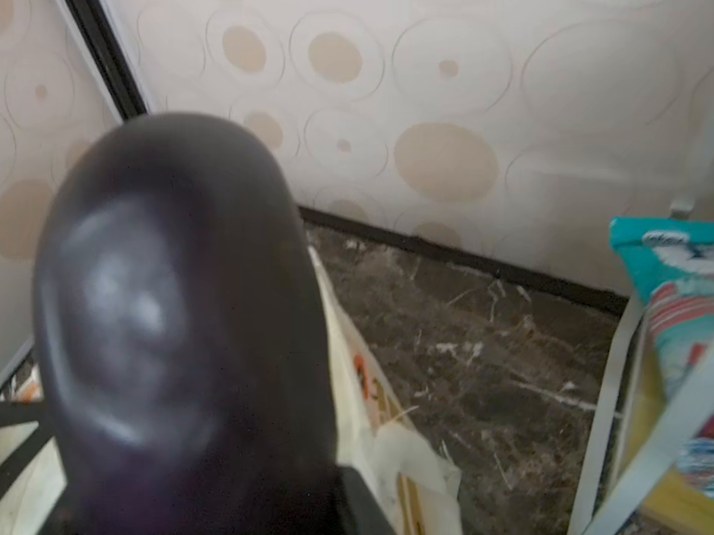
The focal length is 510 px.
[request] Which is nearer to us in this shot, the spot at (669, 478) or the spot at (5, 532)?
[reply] The spot at (5, 532)
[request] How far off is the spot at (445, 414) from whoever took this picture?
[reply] 53.3 cm
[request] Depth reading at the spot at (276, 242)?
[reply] 7.7 cm
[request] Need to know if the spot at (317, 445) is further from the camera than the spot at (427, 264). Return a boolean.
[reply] False
